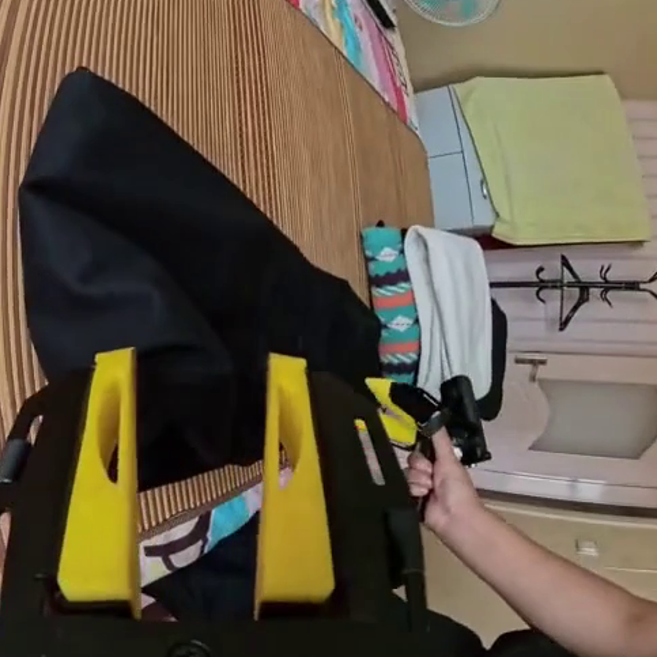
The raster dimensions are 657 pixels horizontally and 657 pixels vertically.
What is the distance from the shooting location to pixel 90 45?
249 mm

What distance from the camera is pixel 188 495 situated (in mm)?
333

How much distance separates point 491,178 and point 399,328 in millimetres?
1579

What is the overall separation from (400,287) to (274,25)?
502 millimetres

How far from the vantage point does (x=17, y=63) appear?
0.190 metres

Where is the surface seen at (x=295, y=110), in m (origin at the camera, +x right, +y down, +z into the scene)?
(-0.031, -0.332, 0.548)

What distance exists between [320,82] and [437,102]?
1.638 metres

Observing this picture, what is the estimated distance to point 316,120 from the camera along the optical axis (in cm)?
60.5

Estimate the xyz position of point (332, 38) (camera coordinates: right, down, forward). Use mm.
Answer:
(55, -627, 729)

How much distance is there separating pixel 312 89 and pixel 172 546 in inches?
27.54

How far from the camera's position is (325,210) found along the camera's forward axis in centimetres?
60.4

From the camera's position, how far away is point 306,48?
610 millimetres

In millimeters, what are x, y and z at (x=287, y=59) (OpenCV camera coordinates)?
(-35, -435, 547)

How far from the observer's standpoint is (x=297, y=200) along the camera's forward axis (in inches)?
20.97

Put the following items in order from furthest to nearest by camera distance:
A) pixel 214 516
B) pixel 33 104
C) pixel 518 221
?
1. pixel 518 221
2. pixel 214 516
3. pixel 33 104

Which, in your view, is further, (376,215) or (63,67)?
(376,215)

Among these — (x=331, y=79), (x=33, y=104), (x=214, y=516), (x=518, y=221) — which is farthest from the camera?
(x=518, y=221)

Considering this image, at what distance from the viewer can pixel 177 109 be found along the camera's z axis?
1.126 feet

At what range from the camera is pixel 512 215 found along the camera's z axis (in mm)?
1900

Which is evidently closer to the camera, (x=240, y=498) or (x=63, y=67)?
(x=63, y=67)

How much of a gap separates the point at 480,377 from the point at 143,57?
2.771ft

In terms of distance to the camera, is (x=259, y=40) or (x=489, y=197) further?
(x=489, y=197)

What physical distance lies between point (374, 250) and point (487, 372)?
0.400 meters
